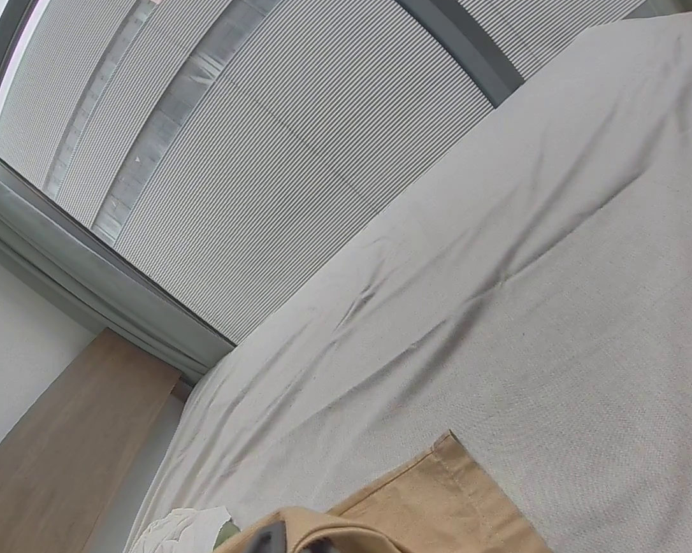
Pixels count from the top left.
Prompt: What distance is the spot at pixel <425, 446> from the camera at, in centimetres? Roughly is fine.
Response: Roughly 28 cm from the viewpoint.

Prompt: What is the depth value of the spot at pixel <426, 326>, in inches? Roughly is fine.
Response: Somewhere near 17 in.

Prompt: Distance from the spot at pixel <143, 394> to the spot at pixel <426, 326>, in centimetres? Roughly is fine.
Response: Estimated: 115 cm.

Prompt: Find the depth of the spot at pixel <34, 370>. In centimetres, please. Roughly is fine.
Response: Close to 84 cm.

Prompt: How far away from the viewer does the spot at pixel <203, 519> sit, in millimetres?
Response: 394 mm, roughly.

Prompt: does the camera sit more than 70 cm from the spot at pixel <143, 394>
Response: Yes

